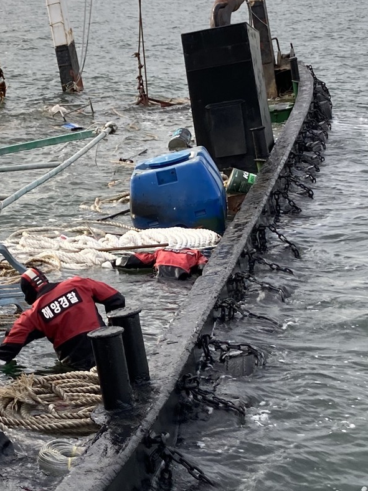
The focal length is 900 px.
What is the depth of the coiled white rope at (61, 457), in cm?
619.9
